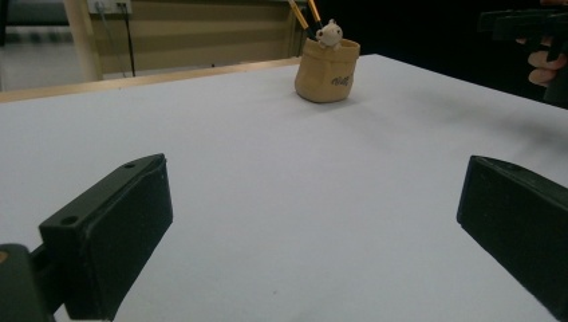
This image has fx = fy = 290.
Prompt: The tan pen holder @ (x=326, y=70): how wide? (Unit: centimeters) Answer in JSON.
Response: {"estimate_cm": 7.5}

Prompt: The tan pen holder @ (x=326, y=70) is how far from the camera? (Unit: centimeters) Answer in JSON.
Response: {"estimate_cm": 38.7}

